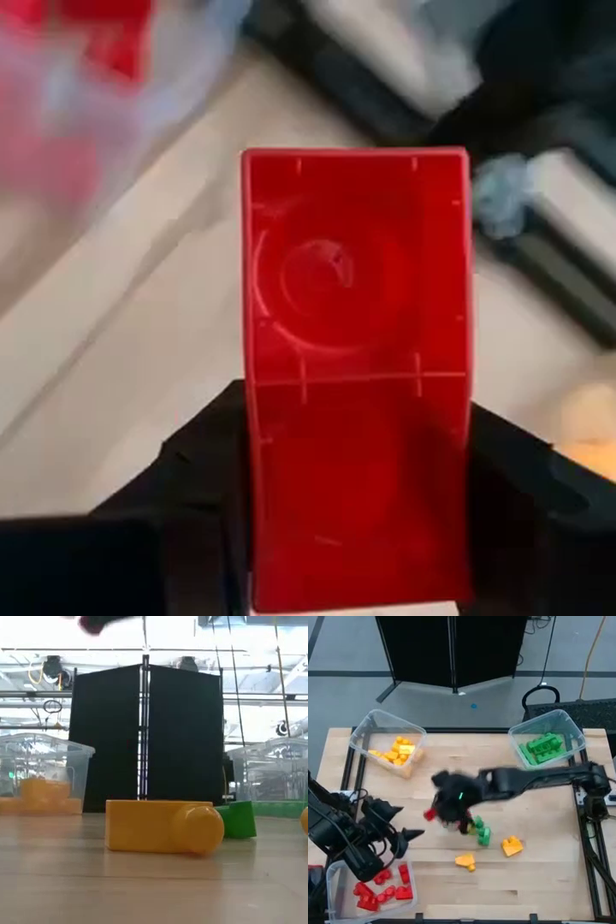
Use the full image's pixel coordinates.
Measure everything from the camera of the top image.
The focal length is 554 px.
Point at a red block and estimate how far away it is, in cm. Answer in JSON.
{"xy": [356, 370], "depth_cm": 7.5}
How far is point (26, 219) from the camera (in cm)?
32.3
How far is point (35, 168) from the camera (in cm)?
33.0
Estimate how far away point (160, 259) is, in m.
0.35
